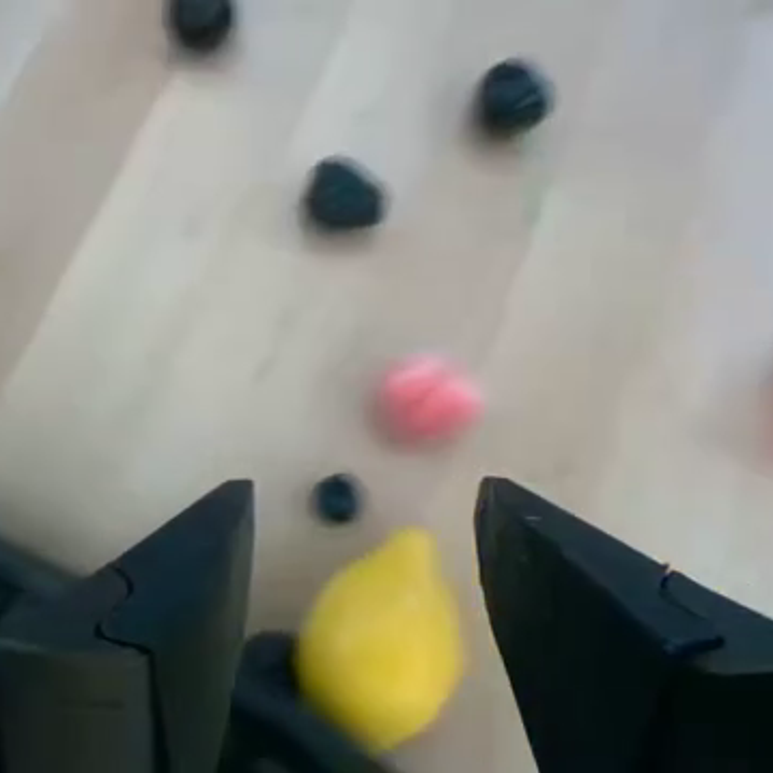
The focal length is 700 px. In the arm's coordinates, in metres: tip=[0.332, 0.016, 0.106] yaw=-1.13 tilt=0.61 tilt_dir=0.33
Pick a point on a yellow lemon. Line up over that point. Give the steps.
Yellow lemon: pixel (380, 634)
Going straight down, the gripper lands at: (313, 548)
Error right in the image ~ 0.015 m
Error up in the image ~ -0.024 m
Image right, in the arm's axes = (cos(yaw), sin(yaw)) = (cos(-1.13), sin(-1.13)) = (0.427, -0.904)
Image up, in the arm's axes = (-sin(yaw), cos(yaw)) = (0.904, 0.427)
Move = error right * image right + error up * image up = 0.015 * (0.427, -0.904) + (-0.024) * (0.904, 0.427) = (-0.015, -0.024) m
Goal = tip + move = (0.332, 0.016) + (-0.015, -0.024) = (0.317, -0.008) m
Length of the move = sqrt((-0.015)**2 + (-0.024)**2) = 0.028 m
Lined up before the move (within 0.02 m)? 0.028 >= 0.02, so no
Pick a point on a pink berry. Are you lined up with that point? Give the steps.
Pink berry: pixel (429, 399)
Going straight down, the gripper lands at: (313, 548)
Error right in the image ~ 0.035 m
Error up in the image ~ 0.043 m
Image right, in the arm's axes = (cos(yaw), sin(yaw)) = (cos(-1.13), sin(-1.13)) = (0.427, -0.904)
Image up, in the arm's axes = (-sin(yaw), cos(yaw)) = (0.904, 0.427)
Move = error right * image right + error up * image up = 0.035 * (0.427, -0.904) + 0.043 * (0.904, 0.427) = (0.054, -0.013) m
Goal = tip + move = (0.332, 0.016) + (0.054, -0.013) = (0.386, 0.003) m
Length of the move = sqrt(0.054**2 + (-0.013)**2) = 0.056 m
Lined up (within 0.02 m)? 0.056 >= 0.02, so no
